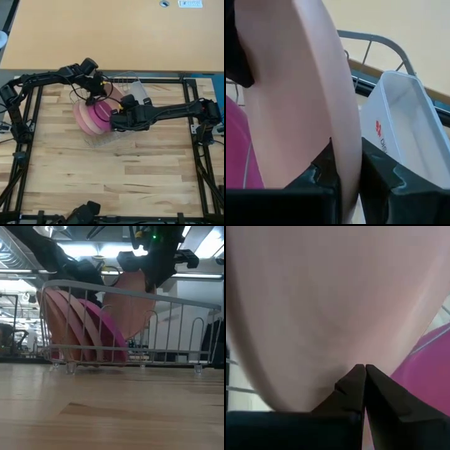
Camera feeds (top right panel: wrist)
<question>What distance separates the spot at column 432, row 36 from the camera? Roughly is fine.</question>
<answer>The depth of the spot at column 432, row 36 is 59 centimeters.</answer>
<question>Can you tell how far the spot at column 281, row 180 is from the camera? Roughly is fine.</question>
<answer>The spot at column 281, row 180 appears at a camera distance of 17 centimeters.</answer>
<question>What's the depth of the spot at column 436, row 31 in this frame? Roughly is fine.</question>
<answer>The camera is separated from the spot at column 436, row 31 by 61 centimeters.</answer>
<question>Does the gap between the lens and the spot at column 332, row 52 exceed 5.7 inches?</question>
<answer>no</answer>
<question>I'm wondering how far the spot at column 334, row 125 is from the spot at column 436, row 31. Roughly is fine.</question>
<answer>Taking depth into account, the spot at column 436, row 31 and the spot at column 334, row 125 are 67 centimeters apart.</answer>
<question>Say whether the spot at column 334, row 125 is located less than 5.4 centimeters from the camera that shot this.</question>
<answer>no</answer>
